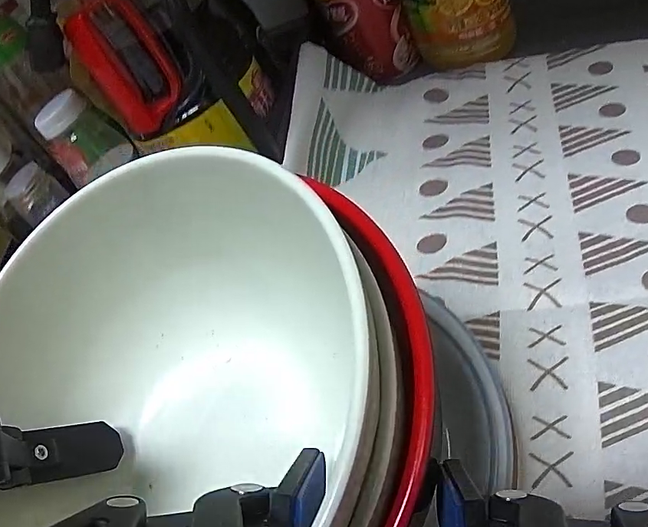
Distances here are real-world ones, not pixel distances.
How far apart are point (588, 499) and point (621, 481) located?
0.016 meters

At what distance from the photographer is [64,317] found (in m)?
0.181

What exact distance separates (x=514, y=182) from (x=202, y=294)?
0.700ft

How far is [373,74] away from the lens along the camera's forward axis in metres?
0.442

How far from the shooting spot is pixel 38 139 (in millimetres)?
420

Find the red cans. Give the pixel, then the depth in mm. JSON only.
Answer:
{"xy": [357, 8], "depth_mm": 400}

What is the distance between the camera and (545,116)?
347 millimetres

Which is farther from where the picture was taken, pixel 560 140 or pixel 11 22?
pixel 11 22

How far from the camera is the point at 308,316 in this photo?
167 millimetres

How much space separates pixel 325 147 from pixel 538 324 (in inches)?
7.57

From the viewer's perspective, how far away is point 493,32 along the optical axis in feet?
1.268

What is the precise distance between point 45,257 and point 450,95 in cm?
31.0

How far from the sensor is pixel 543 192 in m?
0.309

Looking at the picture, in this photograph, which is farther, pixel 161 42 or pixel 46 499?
pixel 161 42

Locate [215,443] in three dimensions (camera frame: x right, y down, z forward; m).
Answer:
(-0.036, 0.057, 0.175)

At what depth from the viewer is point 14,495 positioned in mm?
149

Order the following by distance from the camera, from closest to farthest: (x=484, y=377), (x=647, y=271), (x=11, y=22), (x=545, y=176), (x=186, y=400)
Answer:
(x=186, y=400) < (x=484, y=377) < (x=647, y=271) < (x=545, y=176) < (x=11, y=22)

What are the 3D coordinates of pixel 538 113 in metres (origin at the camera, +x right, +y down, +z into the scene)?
(0.140, -0.103, 0.352)
